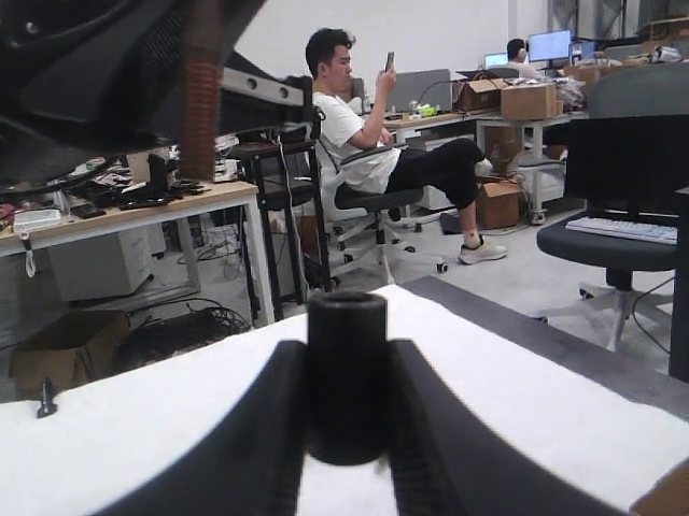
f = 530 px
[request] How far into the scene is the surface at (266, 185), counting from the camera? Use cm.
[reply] I'd say 219.1 centimetres.
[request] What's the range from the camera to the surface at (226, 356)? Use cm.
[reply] Close to 71.4 centimetres.
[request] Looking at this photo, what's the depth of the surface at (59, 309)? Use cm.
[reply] It's roughly 290.4 centimetres from the lens.
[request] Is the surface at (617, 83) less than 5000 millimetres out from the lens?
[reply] Yes
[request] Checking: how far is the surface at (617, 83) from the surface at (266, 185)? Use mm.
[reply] 1414 millimetres or so.
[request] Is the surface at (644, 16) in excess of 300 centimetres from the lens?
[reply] Yes
